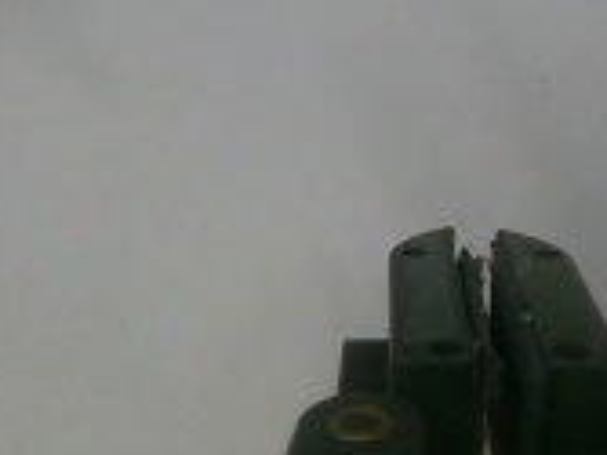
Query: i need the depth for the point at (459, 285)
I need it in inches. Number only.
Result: 3.6
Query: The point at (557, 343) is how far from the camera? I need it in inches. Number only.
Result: 3.0
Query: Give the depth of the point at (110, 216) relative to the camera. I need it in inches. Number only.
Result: 5.8
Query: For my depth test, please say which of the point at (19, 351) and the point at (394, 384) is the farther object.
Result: point at (19, 351)
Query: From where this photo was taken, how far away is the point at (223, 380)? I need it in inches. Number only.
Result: 5.2
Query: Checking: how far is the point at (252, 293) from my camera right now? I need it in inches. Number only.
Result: 5.4
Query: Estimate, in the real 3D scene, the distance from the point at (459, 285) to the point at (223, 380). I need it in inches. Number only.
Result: 2.1
